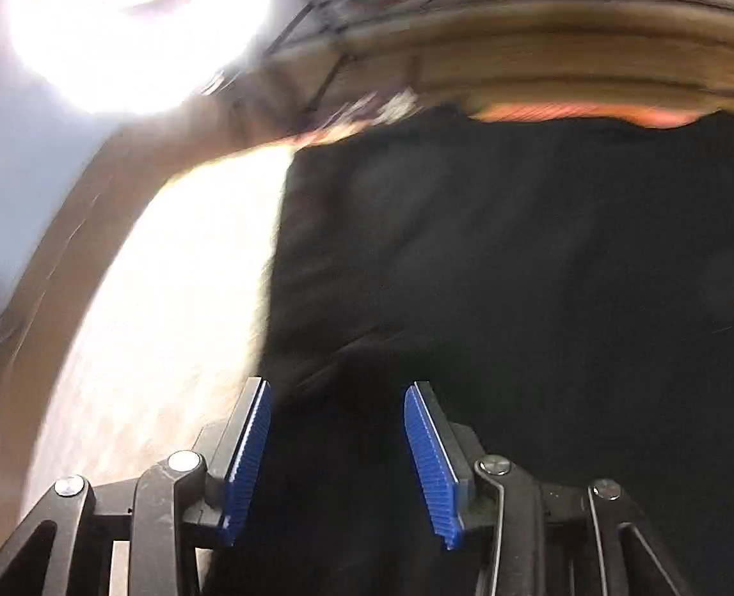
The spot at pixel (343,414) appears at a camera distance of 19.3 cm.
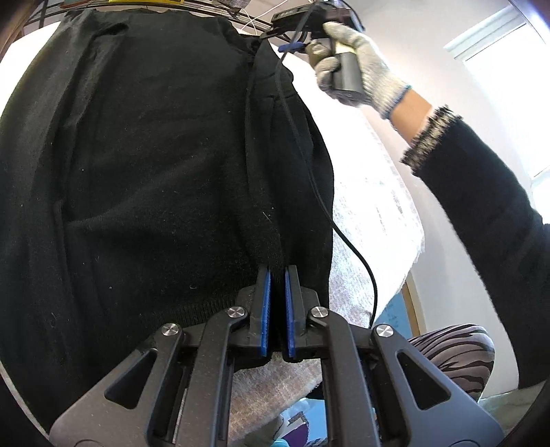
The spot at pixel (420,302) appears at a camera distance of 106.7 cm.
